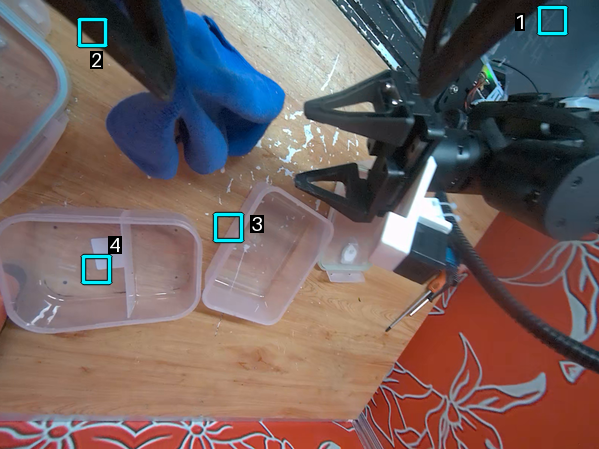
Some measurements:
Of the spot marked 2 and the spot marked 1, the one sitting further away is the spot marked 1.
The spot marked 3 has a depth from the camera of forty centimetres.
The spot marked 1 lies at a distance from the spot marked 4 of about eighty-eight centimetres.
